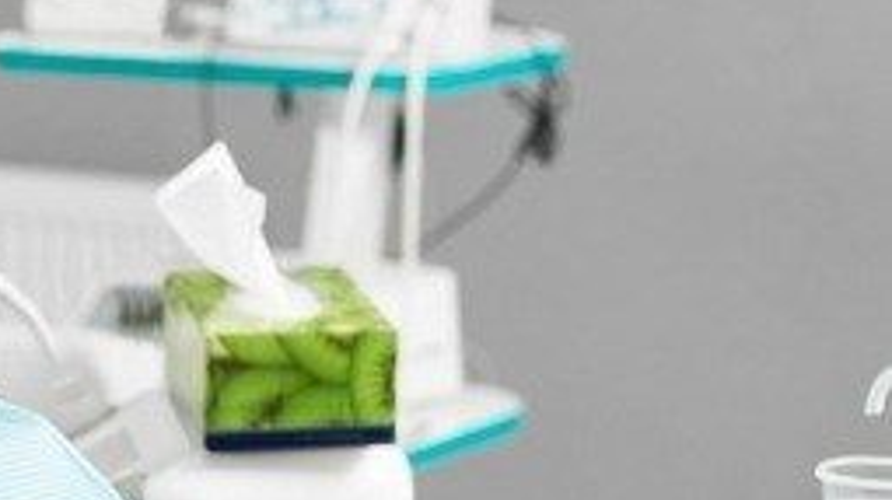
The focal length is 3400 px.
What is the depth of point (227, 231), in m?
2.044
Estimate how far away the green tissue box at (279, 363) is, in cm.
206.1
